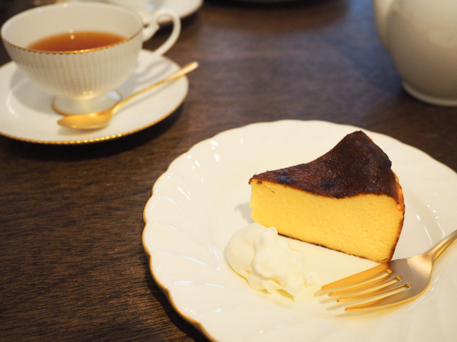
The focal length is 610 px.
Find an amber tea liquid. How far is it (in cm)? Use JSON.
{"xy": [76, 41], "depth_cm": 43.5}
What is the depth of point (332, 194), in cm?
33.8
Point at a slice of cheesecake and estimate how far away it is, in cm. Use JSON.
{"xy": [335, 200], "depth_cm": 33.8}
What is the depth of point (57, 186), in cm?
37.7
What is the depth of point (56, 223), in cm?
35.0
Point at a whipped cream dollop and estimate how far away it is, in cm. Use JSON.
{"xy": [269, 261], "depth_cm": 31.2}
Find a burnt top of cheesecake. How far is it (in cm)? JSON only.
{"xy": [341, 170], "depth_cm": 34.8}
